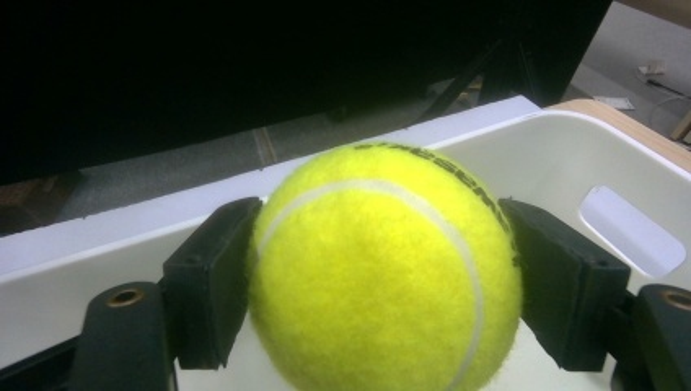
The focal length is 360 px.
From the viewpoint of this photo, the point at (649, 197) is fourteen centimetres away.
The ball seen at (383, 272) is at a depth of seven centimetres.
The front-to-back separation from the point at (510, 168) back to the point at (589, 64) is one hundred fifty-eight centimetres.
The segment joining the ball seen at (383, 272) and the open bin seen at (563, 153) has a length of fourteen centimetres.
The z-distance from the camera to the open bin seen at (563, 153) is sixteen centimetres.
